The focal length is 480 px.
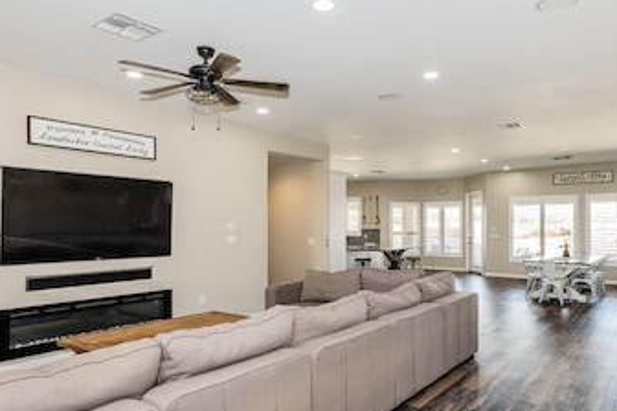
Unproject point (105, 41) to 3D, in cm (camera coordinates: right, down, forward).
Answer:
(-151, -123, 371)

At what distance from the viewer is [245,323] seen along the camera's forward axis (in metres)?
2.45

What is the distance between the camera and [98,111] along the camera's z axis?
4984 millimetres

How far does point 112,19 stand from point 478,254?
36.6 feet

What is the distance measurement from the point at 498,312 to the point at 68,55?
6366mm

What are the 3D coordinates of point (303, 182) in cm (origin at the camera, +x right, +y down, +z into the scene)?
(-5, -38, 810)

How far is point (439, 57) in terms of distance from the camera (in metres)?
3.87

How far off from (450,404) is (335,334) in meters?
1.27

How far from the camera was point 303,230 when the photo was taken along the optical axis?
797 cm

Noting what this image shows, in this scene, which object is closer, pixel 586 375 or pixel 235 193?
pixel 586 375

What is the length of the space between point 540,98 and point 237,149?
377 centimetres

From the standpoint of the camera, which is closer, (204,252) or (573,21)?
(573,21)

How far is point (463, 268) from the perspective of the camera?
1295 cm

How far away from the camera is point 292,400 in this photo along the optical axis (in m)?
2.43

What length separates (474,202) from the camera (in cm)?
1259

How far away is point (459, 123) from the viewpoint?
630 centimetres

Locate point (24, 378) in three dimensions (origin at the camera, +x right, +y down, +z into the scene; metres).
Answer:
(-0.98, 0.61, 1.70)

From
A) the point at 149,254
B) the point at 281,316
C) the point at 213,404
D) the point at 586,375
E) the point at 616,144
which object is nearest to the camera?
the point at 213,404

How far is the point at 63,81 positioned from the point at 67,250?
162 centimetres

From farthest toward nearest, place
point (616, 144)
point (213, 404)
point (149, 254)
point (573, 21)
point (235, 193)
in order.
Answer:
point (616, 144) > point (235, 193) > point (149, 254) > point (573, 21) > point (213, 404)

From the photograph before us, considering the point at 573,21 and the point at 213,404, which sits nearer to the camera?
the point at 213,404

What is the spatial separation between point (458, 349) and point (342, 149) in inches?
199

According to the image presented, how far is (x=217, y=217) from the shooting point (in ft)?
20.4
